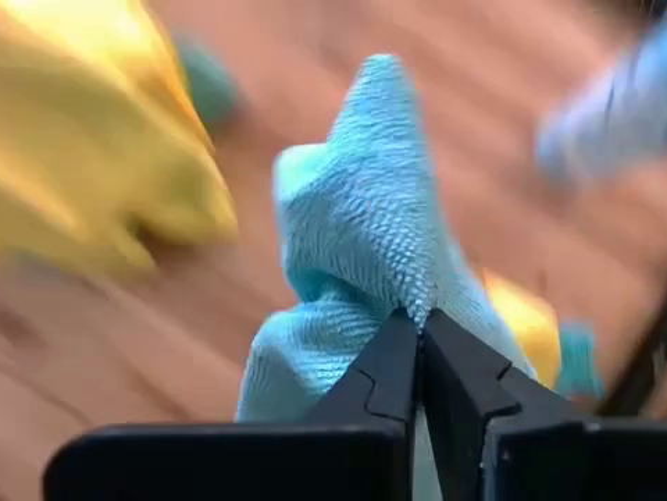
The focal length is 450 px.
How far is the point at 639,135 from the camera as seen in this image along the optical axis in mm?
223

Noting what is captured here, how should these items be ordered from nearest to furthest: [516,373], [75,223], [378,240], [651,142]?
[516,373] → [378,240] → [651,142] → [75,223]

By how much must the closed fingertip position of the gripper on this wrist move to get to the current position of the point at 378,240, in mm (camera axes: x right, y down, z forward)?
(-11, -21, 1)

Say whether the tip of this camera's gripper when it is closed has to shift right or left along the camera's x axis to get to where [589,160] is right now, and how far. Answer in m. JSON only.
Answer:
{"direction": "right", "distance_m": 0.143}

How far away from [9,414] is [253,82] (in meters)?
0.307

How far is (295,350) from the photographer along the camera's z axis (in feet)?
0.391

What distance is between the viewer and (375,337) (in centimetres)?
8.8

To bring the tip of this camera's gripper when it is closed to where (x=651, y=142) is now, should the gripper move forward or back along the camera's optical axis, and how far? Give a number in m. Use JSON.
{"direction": "forward", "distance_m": 0.114}

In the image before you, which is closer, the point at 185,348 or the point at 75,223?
the point at 75,223

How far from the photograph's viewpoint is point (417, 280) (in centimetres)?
10.3

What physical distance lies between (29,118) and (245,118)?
139 millimetres

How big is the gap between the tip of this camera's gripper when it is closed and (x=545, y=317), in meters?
0.256

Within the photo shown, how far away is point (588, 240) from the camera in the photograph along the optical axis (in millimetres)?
346

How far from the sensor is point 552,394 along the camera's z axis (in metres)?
0.063

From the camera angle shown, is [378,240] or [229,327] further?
[229,327]

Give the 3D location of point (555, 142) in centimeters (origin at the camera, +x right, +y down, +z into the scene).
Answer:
(15.9, -7.7, 30.9)

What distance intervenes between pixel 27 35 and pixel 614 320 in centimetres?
43.9

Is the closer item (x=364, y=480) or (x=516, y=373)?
(x=364, y=480)

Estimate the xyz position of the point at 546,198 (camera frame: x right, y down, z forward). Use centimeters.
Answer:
(17.3, -4.2, 34.9)

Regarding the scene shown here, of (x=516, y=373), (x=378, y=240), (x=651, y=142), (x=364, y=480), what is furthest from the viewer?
(x=651, y=142)

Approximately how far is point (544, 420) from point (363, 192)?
0.070 metres

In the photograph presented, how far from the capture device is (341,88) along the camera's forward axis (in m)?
0.364

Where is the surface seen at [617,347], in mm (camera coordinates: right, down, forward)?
(227, 77, 338)

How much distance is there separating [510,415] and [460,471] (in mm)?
18

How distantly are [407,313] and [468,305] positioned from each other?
0.025 metres

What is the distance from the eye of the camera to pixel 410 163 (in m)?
0.114

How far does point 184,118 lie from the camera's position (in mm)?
317
